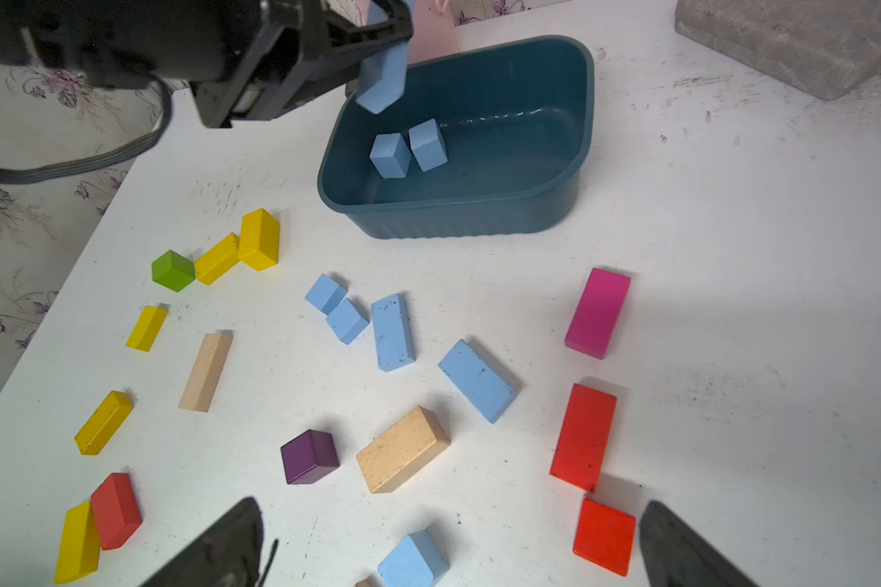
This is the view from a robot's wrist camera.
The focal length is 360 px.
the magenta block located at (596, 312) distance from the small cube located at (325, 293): 0.25 m
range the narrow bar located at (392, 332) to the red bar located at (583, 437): 0.17 m
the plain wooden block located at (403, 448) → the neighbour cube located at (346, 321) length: 0.13 m
